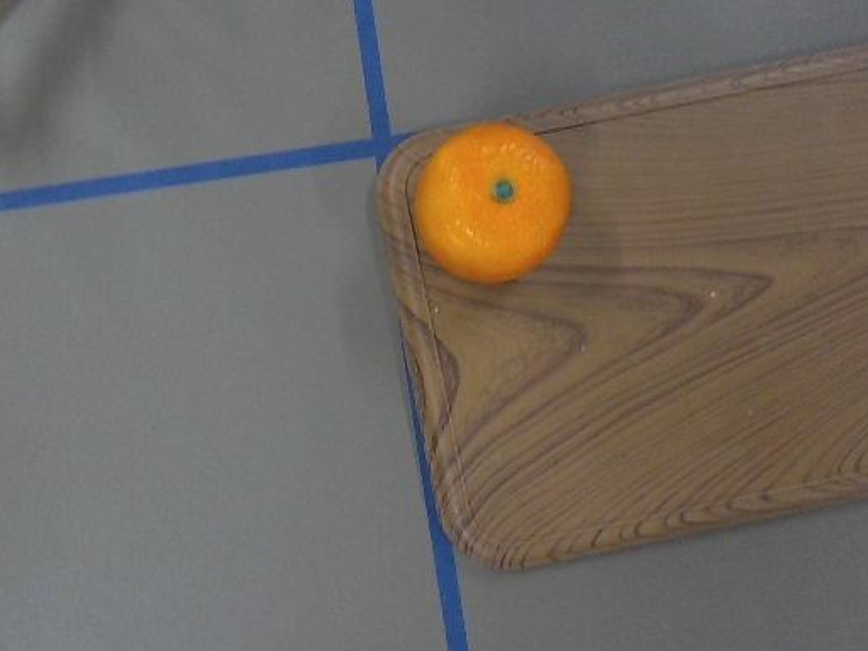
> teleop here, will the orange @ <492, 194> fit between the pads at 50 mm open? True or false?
False.
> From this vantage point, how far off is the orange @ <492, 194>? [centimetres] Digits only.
34.5
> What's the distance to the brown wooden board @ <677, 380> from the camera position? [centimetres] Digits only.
38.6
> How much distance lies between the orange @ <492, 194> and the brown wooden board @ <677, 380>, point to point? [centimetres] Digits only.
13.8
